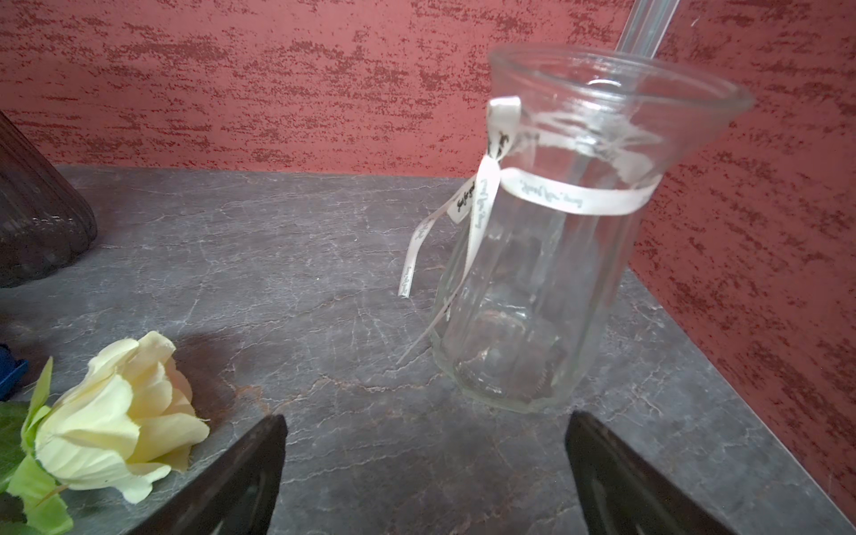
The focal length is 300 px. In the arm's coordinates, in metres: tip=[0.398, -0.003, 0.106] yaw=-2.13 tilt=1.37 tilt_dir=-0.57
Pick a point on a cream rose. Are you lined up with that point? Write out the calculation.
Cream rose: at (120, 430)
Going straight down, the gripper lands at: (414, 523)
Gap right in the picture ≈ -0.129 m
Gap up in the picture ≈ 0.015 m
Picture right, in the arm's axes = (cos(yaw), sin(yaw)) = (cos(-2.13), sin(-2.13)) = (-0.531, -0.848)
Picture up, in the arm's axes = (-sin(yaw), cos(yaw)) = (0.848, -0.531)
Move = gap right * picture right + gap up * picture up = -0.129 * (-0.531, -0.848) + 0.015 * (0.848, -0.531) = (0.081, 0.101) m
New position = tip + move = (0.398, -0.003) + (0.081, 0.101) = (0.479, 0.098) m
Length of the move = sqrt(0.081^2 + 0.101^2) = 0.129 m
Lined up (within 0.02 m)? 0.129 >= 0.02, so no
